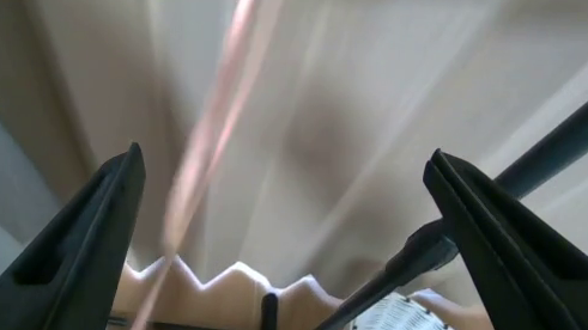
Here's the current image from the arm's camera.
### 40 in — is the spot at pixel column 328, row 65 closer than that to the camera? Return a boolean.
True

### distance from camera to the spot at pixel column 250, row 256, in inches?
The camera is 40.4 in from the spot at pixel column 250, row 256.

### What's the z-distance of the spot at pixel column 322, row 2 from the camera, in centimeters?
The camera is 47.3 cm from the spot at pixel column 322, row 2.

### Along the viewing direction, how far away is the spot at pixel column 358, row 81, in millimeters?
The depth is 571 mm.

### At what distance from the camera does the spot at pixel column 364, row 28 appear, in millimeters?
Approximately 503 mm.

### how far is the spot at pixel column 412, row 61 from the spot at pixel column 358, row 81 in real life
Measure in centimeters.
Looks like 7.5 cm.

